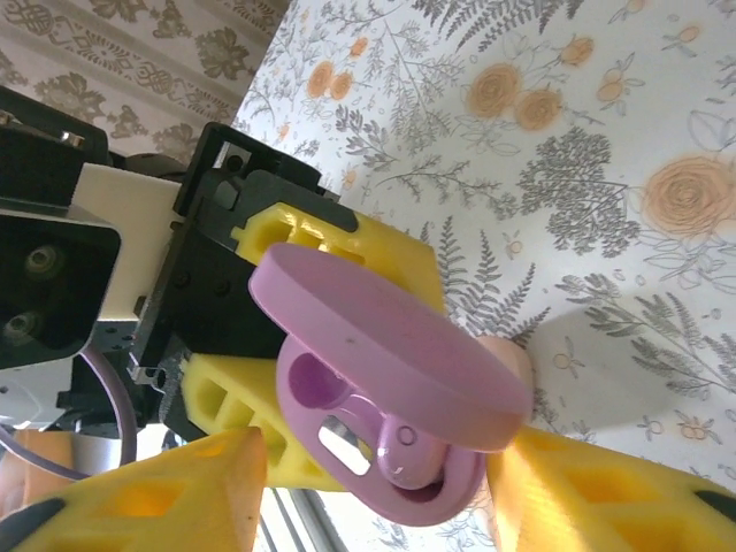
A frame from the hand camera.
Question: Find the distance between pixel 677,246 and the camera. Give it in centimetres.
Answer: approx. 21.8 centimetres

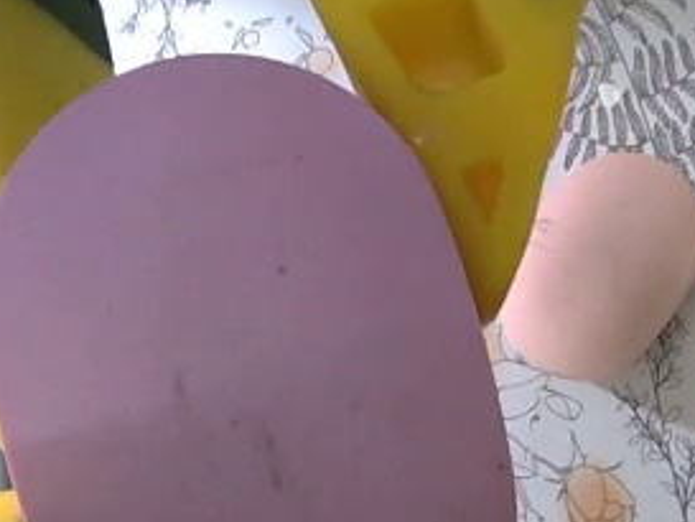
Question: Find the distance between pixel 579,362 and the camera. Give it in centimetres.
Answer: approx. 23.9 centimetres

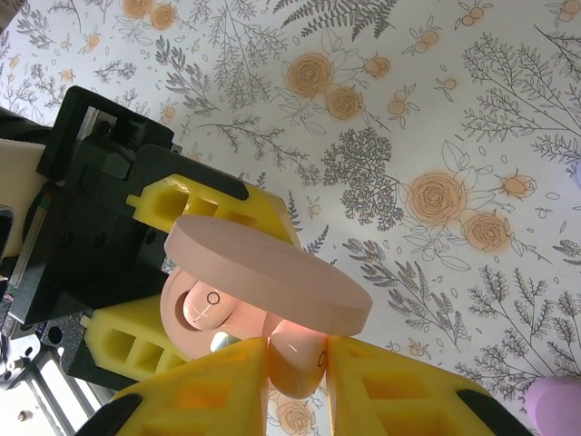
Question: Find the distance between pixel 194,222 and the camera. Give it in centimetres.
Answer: approx. 9.5 centimetres

